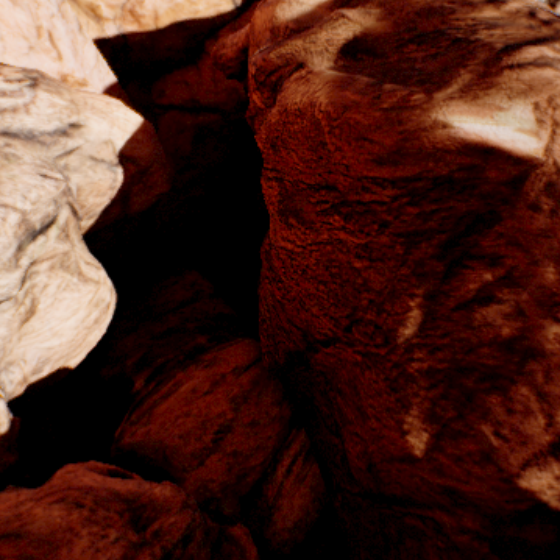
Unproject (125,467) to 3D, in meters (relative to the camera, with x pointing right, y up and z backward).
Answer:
(-4.42, -5.33, -15.10)

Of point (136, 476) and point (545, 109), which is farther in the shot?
point (136, 476)

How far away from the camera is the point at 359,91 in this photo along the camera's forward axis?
9.66 meters

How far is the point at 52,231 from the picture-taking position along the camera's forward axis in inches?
407

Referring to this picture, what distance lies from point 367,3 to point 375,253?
28.0ft

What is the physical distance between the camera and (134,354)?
16789mm

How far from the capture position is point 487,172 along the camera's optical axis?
8.22 meters

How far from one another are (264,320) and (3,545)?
8.84m

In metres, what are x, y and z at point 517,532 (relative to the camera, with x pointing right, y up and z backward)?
(4.33, -4.55, -9.32)

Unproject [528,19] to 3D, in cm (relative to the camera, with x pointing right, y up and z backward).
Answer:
(580, 610, -1098)

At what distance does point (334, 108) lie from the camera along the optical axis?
380 inches

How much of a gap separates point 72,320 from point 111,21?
19.7m

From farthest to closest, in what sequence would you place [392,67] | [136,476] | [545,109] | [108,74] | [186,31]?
[186,31] > [108,74] > [392,67] > [136,476] > [545,109]

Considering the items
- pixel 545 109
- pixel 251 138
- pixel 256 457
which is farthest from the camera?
pixel 251 138

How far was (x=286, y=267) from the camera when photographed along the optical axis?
1129 centimetres

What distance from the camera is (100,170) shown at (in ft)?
39.9

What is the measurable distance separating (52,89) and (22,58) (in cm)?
347

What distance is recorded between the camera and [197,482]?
1399cm

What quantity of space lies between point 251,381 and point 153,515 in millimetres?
7279

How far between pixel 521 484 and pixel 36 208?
10.2m

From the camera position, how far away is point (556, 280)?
25.6ft

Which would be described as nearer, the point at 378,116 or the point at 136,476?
the point at 378,116

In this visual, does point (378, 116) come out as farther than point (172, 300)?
No
